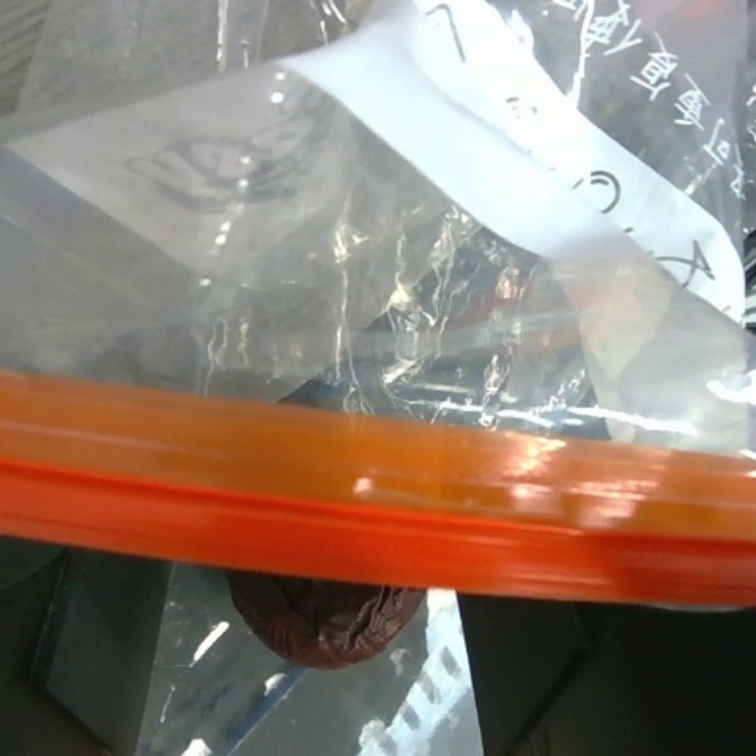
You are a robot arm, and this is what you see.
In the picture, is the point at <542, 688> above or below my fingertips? below
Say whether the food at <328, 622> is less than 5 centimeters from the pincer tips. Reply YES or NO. YES
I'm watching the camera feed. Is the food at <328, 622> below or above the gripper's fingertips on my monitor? below
